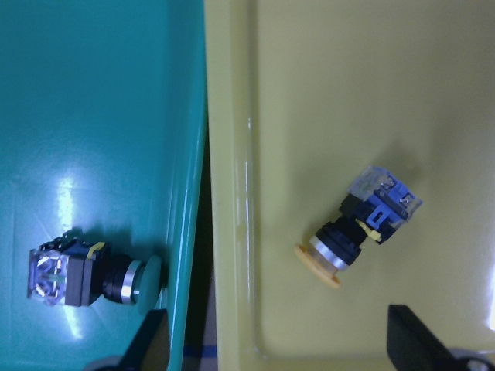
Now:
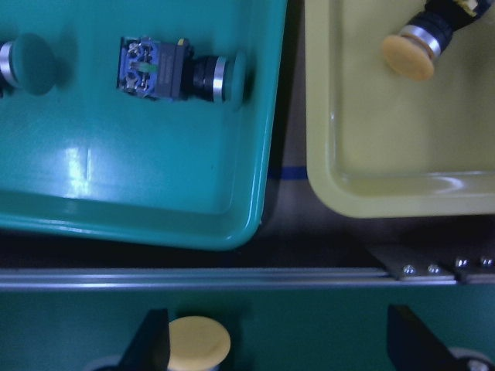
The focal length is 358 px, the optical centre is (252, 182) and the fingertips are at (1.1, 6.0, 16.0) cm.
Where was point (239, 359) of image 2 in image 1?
out of view
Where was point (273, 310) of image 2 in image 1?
out of view
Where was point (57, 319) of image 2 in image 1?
out of view
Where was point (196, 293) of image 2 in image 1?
out of view
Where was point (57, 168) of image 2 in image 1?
out of view
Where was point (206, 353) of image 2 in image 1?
out of view
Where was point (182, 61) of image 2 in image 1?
[91, 273]
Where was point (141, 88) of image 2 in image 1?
[52, 296]
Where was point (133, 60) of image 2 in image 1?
[43, 272]
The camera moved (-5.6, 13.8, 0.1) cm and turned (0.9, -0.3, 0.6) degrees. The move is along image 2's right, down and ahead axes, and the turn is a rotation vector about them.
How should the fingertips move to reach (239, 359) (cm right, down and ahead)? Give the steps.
Match in image 1: out of view, so can't triangulate
Depth: about 20.3 cm
Right of the camera = (x - centre x) * depth / focal length = (239 - 252) * 20.3 / 358 = -0.7 cm
Down from the camera = (y - centre y) * depth / focal length = (359 - 182) * 20.3 / 358 = 10.0 cm
From the fingertips = (right, down, depth) - fingertips = (-0.7, 10.0, 20.3) - (1.1, 6.0, 16.0) = (-1.8, 4.0, 4.3) cm
Between the fingers? no
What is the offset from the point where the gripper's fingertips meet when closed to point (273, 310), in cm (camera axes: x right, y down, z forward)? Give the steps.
Match in image 1: out of view, so can't triangulate
Depth: about 20.0 cm
Right of the camera = (x - centre x) * depth / focal length = (273 - 252) * 20.0 / 358 = 1.2 cm
Down from the camera = (y - centre y) * depth / focal length = (310 - 182) * 20.0 / 358 = 7.2 cm
From the fingertips = (right, down, depth) - fingertips = (1.2, 7.2, 20.0) - (1.1, 6.0, 16.0) = (0.1, 1.2, 4.0) cm
Between the fingers? no
